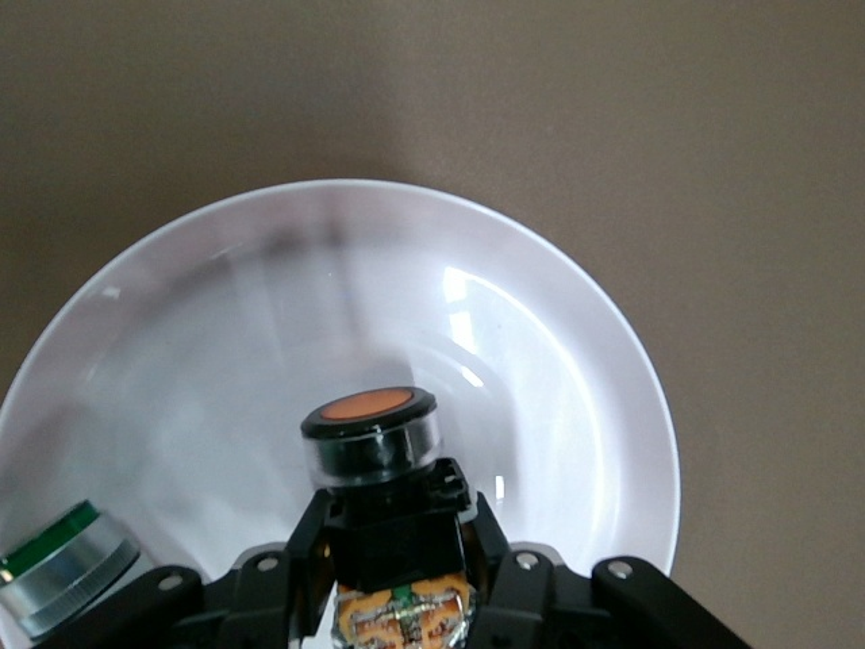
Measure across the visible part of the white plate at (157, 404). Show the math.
Actual size ~ 16.3 cm
Opposite edges: (15, 381), (654, 374)
Size in pixels = sqrt((654 - 15)**2 + (381 - 374)**2) = 639 px
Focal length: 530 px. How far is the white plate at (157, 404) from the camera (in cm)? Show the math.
Depth = focal length * actual size / size in pixels = 530 * 16.3 / 639 = 13.5 cm
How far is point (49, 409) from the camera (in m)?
0.13
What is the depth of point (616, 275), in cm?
16.0
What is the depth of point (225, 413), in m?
0.15
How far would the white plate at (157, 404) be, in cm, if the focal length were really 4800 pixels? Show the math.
Depth = focal length * actual size / size in pixels = 4800 * 16.3 / 639 = 122.4 cm
